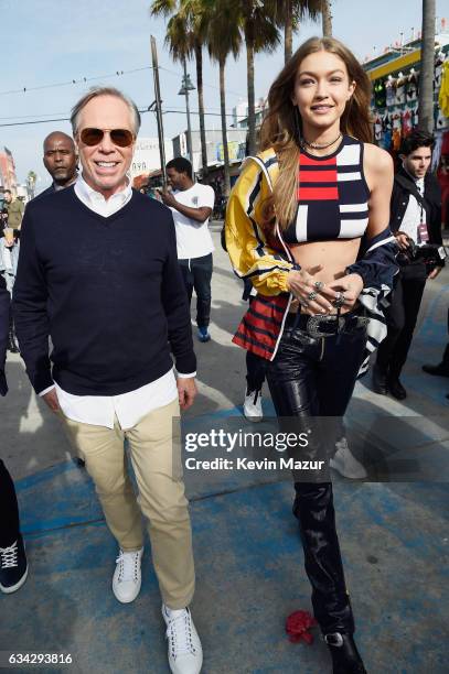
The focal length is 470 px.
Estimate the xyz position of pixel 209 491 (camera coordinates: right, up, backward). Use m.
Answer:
(-0.09, -0.93, -2.85)

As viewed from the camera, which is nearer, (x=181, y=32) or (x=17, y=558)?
(x=17, y=558)

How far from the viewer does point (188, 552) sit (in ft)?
6.30

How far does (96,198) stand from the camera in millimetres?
1703

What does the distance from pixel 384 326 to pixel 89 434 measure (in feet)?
4.52

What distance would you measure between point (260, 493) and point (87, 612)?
112 centimetres

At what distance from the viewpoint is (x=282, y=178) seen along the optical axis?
1.87 meters

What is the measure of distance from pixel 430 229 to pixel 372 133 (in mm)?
1957

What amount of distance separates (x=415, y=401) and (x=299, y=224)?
254 cm

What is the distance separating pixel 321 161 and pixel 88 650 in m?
2.19

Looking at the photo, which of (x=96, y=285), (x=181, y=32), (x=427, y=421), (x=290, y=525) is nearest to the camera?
(x=96, y=285)

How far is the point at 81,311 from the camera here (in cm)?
170

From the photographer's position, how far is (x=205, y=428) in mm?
3629

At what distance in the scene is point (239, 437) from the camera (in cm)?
342

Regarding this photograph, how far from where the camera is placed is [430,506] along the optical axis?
262cm

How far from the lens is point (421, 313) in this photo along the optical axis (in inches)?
239

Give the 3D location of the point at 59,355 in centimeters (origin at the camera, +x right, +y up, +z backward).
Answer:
(-63, -7, -182)

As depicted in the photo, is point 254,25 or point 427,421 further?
point 254,25

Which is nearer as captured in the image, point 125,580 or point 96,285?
point 96,285

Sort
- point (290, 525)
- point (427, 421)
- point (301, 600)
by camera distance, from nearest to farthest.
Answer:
point (301, 600) → point (290, 525) → point (427, 421)

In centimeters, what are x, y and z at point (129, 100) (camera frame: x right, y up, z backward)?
(-36, 91, -182)

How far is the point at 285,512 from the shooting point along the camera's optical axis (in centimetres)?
263

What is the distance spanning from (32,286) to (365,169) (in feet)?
4.59
